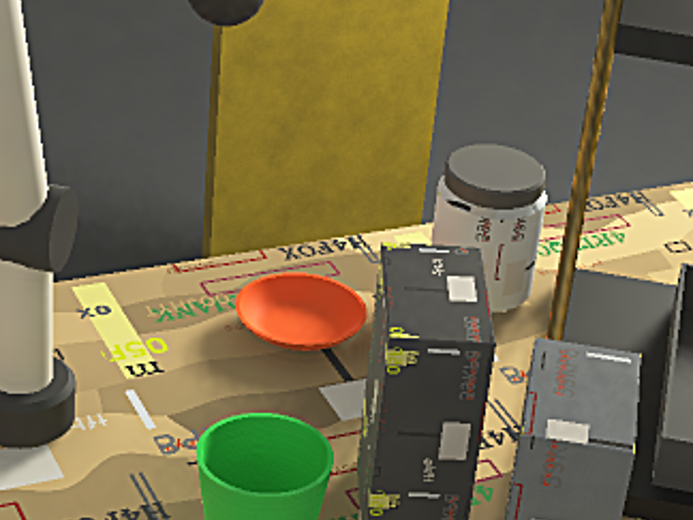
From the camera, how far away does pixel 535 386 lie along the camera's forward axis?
3.396 ft

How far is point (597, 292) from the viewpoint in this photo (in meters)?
1.41

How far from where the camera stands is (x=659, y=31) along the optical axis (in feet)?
3.42

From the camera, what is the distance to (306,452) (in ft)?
3.71
